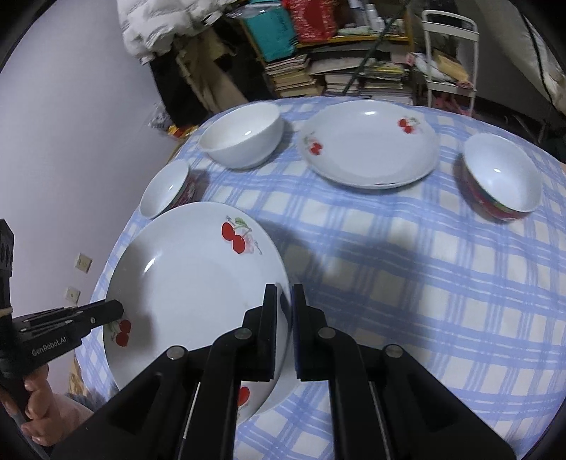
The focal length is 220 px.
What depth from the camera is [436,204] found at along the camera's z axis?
7.70 inches

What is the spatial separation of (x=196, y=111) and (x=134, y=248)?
102.4cm

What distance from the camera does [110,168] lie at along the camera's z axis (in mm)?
861

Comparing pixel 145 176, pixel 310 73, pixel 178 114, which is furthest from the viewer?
pixel 145 176

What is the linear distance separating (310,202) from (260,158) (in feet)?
0.358

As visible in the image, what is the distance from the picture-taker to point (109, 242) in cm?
95.7

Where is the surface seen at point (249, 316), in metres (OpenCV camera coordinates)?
(-0.015, 0.037, 0.094)

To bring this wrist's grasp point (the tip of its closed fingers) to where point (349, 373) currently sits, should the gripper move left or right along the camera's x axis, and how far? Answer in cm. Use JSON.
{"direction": "right", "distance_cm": 2.0}

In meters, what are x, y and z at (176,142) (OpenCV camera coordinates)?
(-0.652, -0.566, 1.145)

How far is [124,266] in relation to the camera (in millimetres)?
175

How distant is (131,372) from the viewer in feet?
0.430

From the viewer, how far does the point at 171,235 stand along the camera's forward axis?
18.7cm

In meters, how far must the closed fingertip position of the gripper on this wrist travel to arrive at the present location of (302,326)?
0.044

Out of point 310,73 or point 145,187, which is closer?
point 310,73

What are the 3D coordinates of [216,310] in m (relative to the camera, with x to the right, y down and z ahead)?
(-0.051, 0.059, 0.157)

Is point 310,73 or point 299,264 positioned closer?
point 299,264

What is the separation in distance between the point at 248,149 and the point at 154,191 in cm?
19.8

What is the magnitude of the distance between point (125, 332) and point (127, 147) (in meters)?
1.168

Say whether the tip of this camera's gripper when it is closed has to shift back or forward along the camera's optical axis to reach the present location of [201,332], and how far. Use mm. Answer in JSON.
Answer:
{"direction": "forward", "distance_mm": 24}

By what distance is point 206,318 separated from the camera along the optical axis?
157 mm

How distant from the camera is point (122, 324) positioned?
0.517ft

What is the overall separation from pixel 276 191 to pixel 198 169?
195 mm

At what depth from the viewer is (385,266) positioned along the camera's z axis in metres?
0.191

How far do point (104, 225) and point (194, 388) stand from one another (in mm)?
1281

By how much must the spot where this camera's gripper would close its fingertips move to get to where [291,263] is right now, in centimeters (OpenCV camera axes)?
(0.8, -0.6, 10.0)

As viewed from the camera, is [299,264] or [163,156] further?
[163,156]

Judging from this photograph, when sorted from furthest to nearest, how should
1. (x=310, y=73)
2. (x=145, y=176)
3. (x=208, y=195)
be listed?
(x=145, y=176) → (x=310, y=73) → (x=208, y=195)
